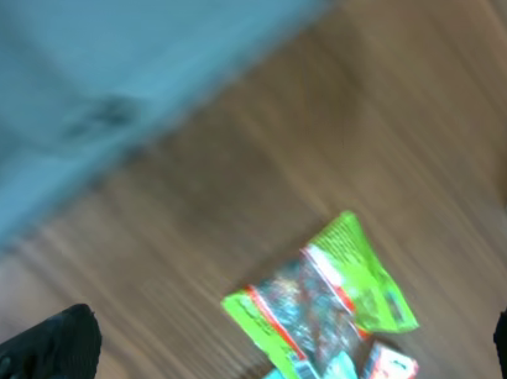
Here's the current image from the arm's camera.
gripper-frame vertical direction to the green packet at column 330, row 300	Down
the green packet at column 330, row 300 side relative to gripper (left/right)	Right
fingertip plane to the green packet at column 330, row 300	10.0 inches
